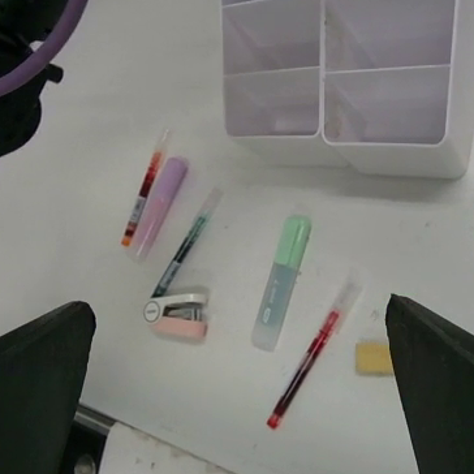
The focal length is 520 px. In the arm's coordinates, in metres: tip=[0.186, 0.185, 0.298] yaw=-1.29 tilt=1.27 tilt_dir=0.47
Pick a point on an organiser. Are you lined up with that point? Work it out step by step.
Organiser: at (386, 26)
Spot straight below the gripper: (457, 378)
Error right in the image ≈ 0.001 m
Error up in the image ≈ 0.252 m
Image right, in the arm's axes = (cos(yaw), sin(yaw)) = (cos(-1.29), sin(-1.29)) = (0.277, -0.961)
Image up, in the arm's axes = (-sin(yaw), cos(yaw)) = (0.961, 0.277)
Move = error right · image right + error up · image up = 0.001 · (0.277, -0.961) + 0.252 · (0.961, 0.277) = (0.242, 0.069) m
Target = tip + move = (0.186, 0.185) + (0.242, 0.069) = (0.428, 0.254) m
Length of the move = √(0.242² + 0.069²) = 0.252 m
Lined up (within 0.02 m)? 0.252 ≥ 0.02, so no
